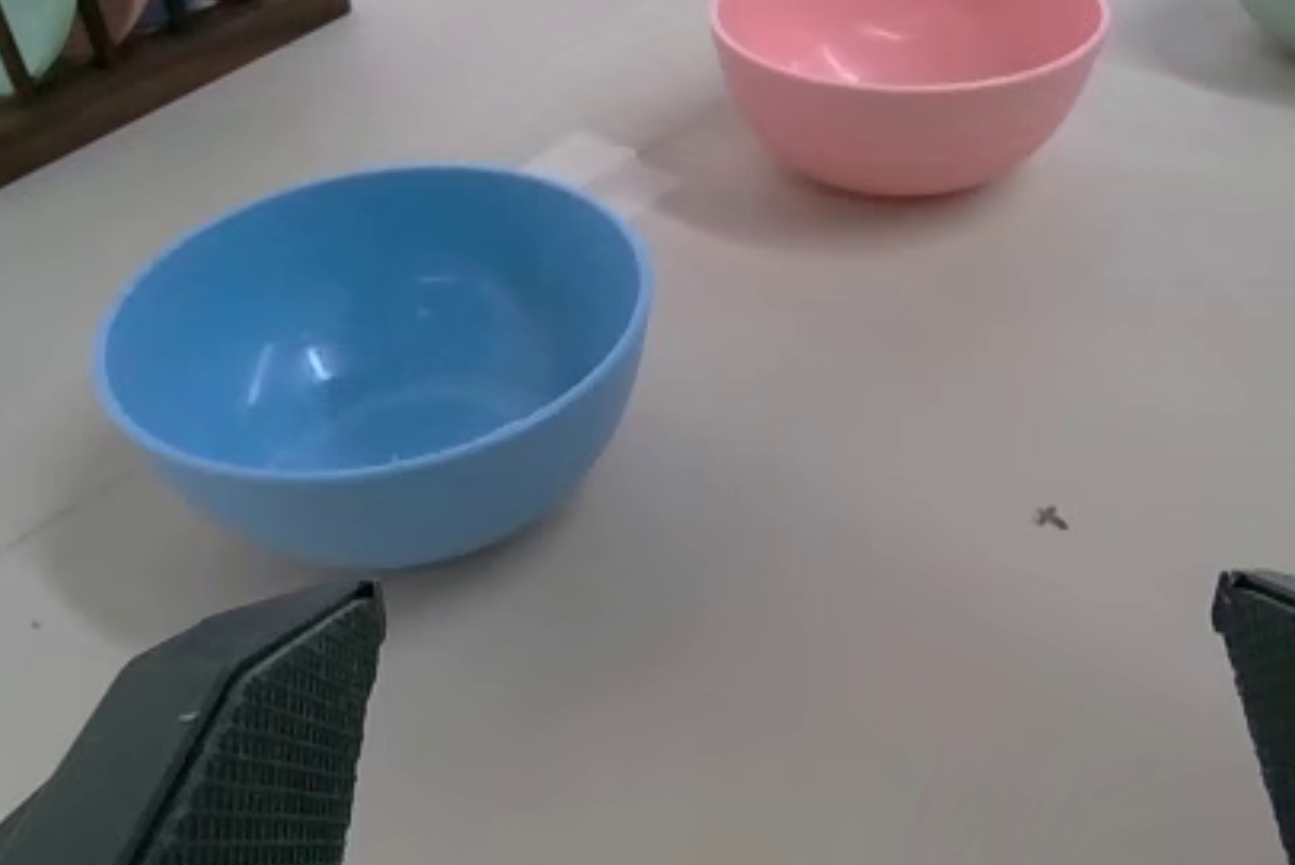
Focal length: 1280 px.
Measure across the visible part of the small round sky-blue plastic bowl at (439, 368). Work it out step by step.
Physical size ≈ 11.9 cm
Edges: (97, 368), (636, 368)
Size in the image = 636 − 97 = 539 px
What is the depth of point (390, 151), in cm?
46.9
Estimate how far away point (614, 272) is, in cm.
31.2
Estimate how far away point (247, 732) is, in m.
0.076
